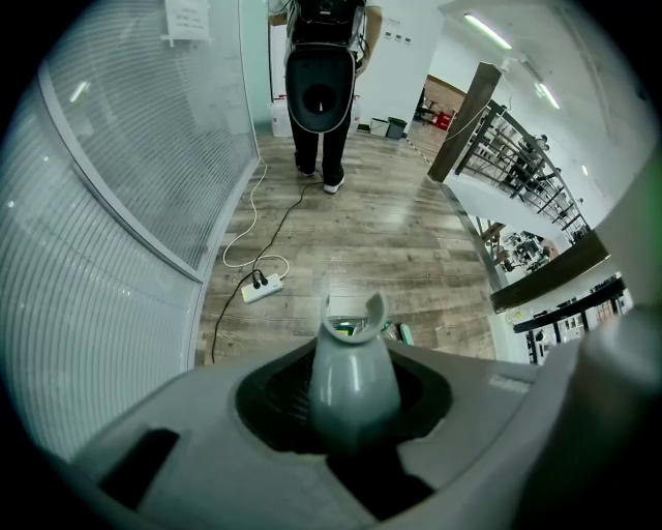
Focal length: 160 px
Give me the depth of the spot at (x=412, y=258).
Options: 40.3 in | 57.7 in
40.3 in

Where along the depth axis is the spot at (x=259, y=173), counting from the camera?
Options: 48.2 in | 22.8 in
48.2 in

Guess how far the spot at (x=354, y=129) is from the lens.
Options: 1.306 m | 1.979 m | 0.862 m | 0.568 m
1.979 m

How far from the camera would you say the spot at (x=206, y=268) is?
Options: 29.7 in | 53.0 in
29.7 in

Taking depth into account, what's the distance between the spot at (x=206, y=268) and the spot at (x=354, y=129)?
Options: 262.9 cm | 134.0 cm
262.9 cm

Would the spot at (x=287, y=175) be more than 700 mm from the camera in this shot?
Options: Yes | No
Yes

